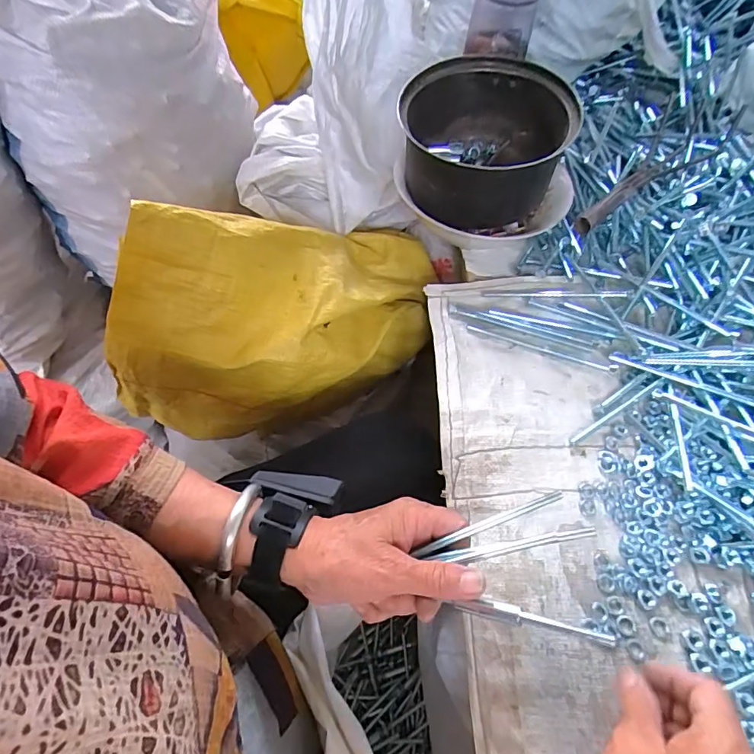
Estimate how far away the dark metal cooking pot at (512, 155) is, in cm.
50.9
